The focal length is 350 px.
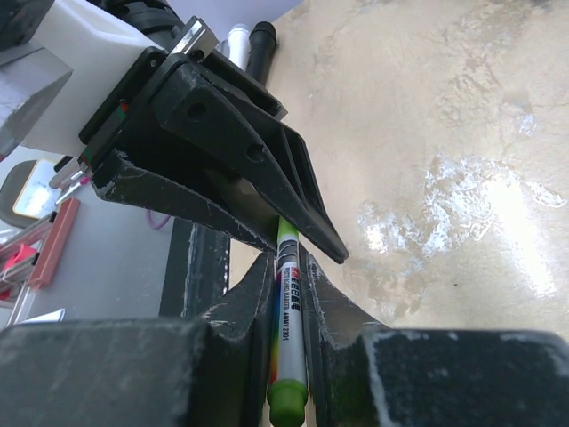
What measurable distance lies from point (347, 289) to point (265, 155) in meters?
0.21

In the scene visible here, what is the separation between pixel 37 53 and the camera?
10.6cm

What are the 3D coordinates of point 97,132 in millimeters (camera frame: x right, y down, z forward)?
(-79, -35, 140)

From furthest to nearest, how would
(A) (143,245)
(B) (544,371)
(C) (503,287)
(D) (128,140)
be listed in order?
(A) (143,245), (C) (503,287), (D) (128,140), (B) (544,371)

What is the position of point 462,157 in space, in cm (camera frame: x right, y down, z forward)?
(16.2, -5.8, 32.9)

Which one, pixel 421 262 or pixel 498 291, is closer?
pixel 498 291

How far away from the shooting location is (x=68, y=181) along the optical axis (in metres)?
0.87

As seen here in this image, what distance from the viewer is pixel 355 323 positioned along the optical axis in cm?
7.8

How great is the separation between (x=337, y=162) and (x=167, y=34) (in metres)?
0.27

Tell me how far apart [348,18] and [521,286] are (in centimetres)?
47.6

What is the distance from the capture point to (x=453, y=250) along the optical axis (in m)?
0.29

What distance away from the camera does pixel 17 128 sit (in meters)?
0.11

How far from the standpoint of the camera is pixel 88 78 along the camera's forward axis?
0.12m

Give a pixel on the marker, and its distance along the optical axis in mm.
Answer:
(288, 311), 108 mm

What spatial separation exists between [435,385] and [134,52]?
0.14 metres

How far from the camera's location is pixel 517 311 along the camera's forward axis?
0.813 feet

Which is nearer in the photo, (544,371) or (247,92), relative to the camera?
(544,371)

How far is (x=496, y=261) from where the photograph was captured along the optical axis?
0.889 ft
